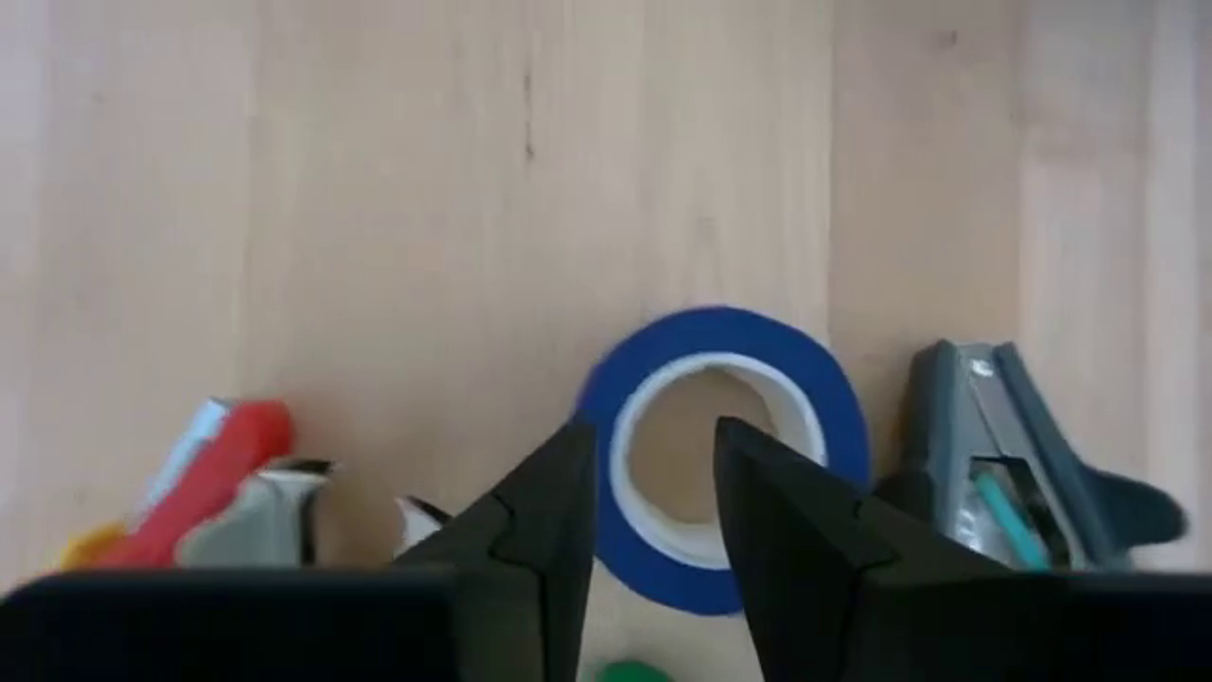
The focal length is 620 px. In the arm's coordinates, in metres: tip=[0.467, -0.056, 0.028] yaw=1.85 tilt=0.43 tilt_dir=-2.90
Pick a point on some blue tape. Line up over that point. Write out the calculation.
Blue tape: at (839, 425)
Spot straight below the gripper: (646, 430)
Error right in the picture ≈ 0.038 m
Error up in the picture ≈ 0.003 m
Picture right, in the arm's axes = (cos(yaw), sin(yaw)) = (cos(1.85), sin(1.85)) = (-0.276, 0.961)
Picture up, in the arm's axes = (-sin(yaw), cos(yaw)) = (-0.961, -0.276)
Move = error right * picture right + error up * picture up = 0.038 * (-0.276, 0.961) + 0.003 * (-0.961, -0.276) = (-0.013, 0.036) m
Target = tip + move = (0.467, -0.056) + (-0.013, 0.036) = (0.454, -0.020) m
Length of the move = sqrt((-0.013)^2 + 0.036^2) = 0.038 m
Lined up already (within 0.02 m)? 0.038 >= 0.02, so no
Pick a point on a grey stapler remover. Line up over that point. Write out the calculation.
Grey stapler remover: at (1002, 465)
Spot straight below the gripper: (646, 430)
Error right in the picture ≈ 0.076 m
Error up in the picture ≈ -0.007 m
Picture right, in the arm's axes = (cos(yaw), sin(yaw)) = (cos(1.85), sin(1.85)) = (-0.276, 0.961)
Picture up, in the arm's axes = (-sin(yaw), cos(yaw)) = (-0.961, -0.276)
Move = error right * picture right + error up * picture up = 0.076 * (-0.276, 0.961) + (-0.007) * (-0.961, -0.276) = (-0.014, 0.075) m
Target = tip + move = (0.467, -0.056) + (-0.014, 0.075) = (0.453, 0.019) m
Length of the move = sqrt((-0.014)^2 + 0.075^2) = 0.076 m
Lined up already (within 0.02 m)? 0.076 >= 0.02, so no
